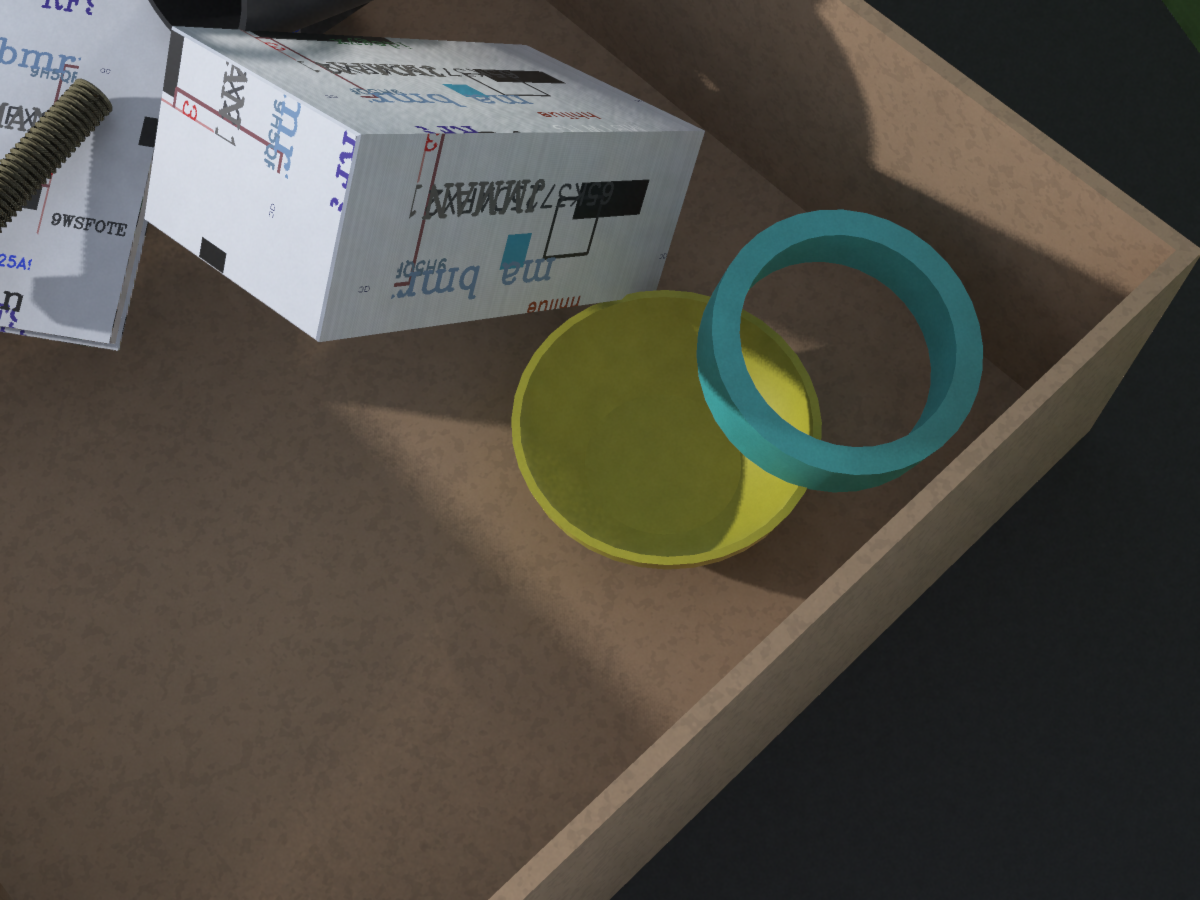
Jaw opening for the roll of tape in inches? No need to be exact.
4
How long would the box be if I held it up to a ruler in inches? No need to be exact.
7
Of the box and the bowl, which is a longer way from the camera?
bowl
